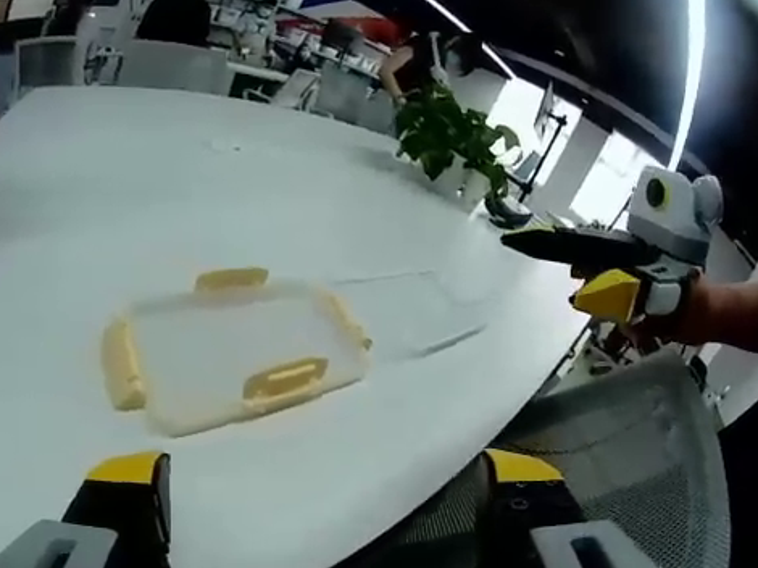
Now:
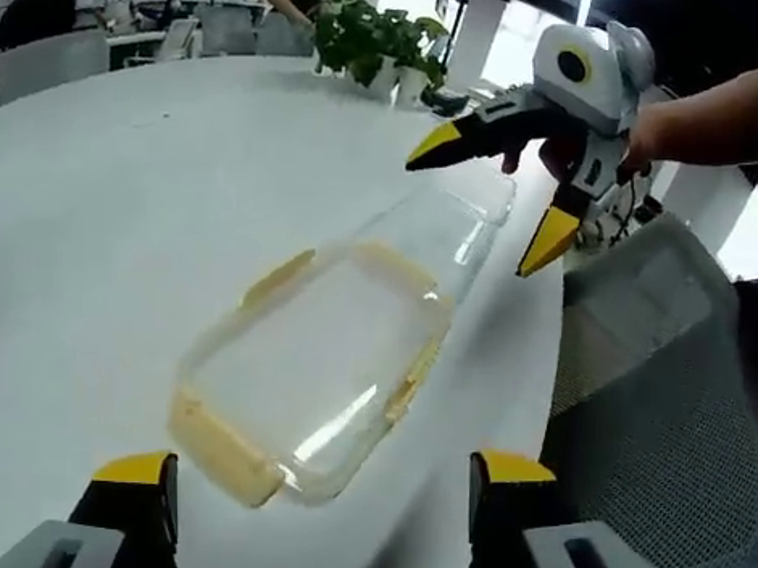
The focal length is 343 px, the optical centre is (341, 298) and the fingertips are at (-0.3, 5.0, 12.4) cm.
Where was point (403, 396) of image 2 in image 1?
[268, 397]
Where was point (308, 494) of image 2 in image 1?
[155, 421]
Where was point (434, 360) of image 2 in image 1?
[319, 388]
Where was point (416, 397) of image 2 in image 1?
[289, 410]
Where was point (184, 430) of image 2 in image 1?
[109, 337]
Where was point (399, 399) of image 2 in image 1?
[262, 396]
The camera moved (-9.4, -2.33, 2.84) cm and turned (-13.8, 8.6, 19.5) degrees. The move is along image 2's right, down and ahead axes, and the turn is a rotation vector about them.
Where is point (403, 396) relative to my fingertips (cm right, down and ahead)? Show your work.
Match in image 1: (268, 397)
Lens distortion: small
With the camera's turn undone = (268, 397) rotated by (13.8, -8.6, -19.5) degrees = (241, 342)
Parallax in x = 241 - 403 = -162 px
Pixels from centre = 241 - 341 = -100 px
Depth = (focal length * move right - pixels from centre * move ahead) / parallax = (343 * (-9.4) - (-100) * 2.84) / (-162) = (-3224.2 - (-284)) / (-162) = -2940.2 / (-162) = 18.1 cm
Right of the camera ~ 3.4 cm
Down from the camera ~ 5.4 cm
From the fingertips = (right, down, depth) - fingertips = (3.4, 5.4, 18.1) - (-0.3, 5.0, 12.4) = (3.7, 0.4, 5.7) cm
Is that point where the fingertips would close? no
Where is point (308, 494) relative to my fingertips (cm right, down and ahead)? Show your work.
Match in image 1: (155, 421)
Lens distortion: too large to triangulate
Depth ~ 13.9 cm
Right of the camera ~ -1.5 cm
Down from the camera ~ 9.0 cm
From the fingertips = (right, down, depth) - fingertips = (-1.5, 9.0, 13.9) - (-0.3, 5.0, 12.4) = (-1.2, 4.0, 1.5) cm
Is that point where the fingertips would close? no
